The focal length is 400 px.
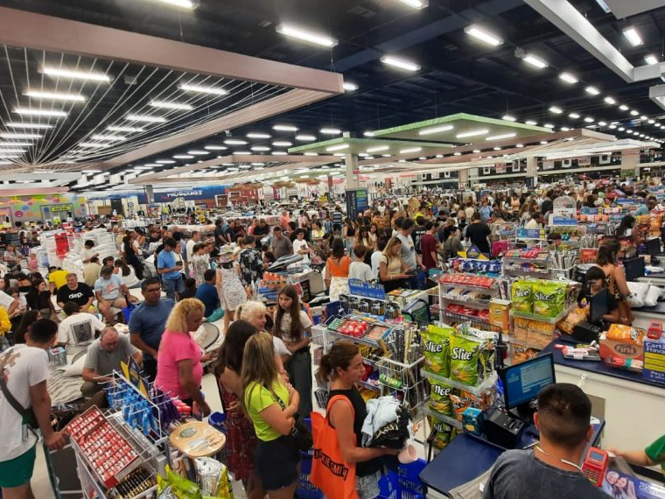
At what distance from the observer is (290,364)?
3.63m

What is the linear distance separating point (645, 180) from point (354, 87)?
23.4 metres

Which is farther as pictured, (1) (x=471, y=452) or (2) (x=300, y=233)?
(2) (x=300, y=233)

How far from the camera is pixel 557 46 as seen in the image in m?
9.68

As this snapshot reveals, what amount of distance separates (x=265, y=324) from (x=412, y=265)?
340cm

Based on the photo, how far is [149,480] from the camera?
2140 mm

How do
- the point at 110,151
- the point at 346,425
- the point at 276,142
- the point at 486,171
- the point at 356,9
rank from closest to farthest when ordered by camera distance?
the point at 346,425 → the point at 356,9 → the point at 110,151 → the point at 276,142 → the point at 486,171

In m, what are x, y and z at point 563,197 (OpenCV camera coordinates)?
(7.65, -1.71, 13.05)

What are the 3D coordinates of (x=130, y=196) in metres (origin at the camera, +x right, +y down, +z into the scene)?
(-18.01, -4.73, 36.23)

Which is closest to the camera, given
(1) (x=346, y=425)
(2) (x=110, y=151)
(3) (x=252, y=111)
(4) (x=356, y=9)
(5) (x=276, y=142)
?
(1) (x=346, y=425)

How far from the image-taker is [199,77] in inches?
259

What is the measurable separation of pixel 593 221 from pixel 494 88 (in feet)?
21.0

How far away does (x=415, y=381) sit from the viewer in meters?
3.00

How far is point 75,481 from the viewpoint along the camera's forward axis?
10.9 ft

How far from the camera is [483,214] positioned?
13.0 metres

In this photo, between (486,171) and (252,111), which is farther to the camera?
(486,171)

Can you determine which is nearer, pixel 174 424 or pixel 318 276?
pixel 174 424

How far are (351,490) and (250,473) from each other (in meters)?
0.97

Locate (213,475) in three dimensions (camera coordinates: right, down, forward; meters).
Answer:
(-0.58, 1.10, 1.96)

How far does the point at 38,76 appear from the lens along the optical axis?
314 inches

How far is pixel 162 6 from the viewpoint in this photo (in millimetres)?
6284

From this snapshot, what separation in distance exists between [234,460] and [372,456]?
1196mm

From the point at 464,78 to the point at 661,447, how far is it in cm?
1099
